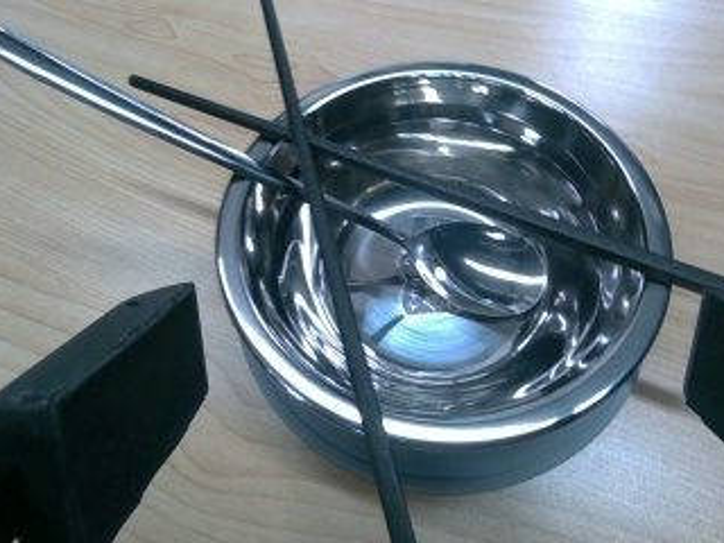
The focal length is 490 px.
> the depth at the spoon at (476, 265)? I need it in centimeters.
17.3 cm.
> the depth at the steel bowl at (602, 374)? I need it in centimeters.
12.3 cm.
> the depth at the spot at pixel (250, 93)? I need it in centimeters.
25.1 cm.
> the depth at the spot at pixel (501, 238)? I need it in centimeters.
17.7 cm.
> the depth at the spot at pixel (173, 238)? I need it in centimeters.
21.2 cm.
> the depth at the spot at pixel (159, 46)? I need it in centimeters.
27.3 cm.
